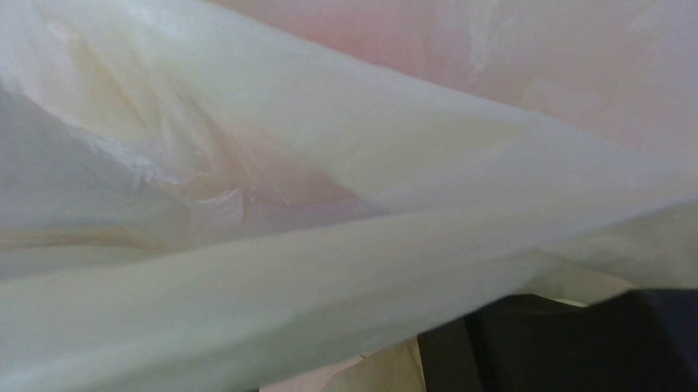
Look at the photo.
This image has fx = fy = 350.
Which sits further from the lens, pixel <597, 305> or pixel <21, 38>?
Pixel <21, 38>
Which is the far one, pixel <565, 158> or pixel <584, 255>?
Pixel <565, 158>
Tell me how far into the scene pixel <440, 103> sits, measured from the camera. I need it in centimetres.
14.8 centimeters
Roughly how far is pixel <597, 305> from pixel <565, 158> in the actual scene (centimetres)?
13.0 centimeters
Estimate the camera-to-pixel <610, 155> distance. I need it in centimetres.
15.0 centimeters
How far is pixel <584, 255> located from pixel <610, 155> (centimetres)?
5.4 centimeters
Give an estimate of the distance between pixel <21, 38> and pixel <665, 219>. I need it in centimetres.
26.2 centimeters
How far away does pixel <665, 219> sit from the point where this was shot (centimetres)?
13.3 centimeters
